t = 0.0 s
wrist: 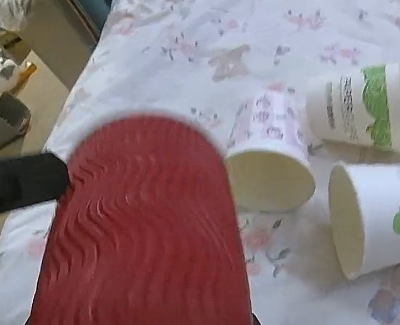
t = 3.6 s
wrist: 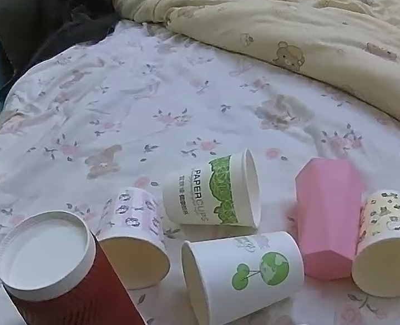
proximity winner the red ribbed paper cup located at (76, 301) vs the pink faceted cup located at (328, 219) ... the red ribbed paper cup
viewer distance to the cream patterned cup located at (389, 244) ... 23 cm
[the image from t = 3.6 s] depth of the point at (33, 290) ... 15 cm
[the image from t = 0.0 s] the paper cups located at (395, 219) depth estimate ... 16 cm
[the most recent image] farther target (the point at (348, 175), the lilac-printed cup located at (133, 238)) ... the point at (348, 175)
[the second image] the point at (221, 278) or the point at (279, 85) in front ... the point at (221, 278)
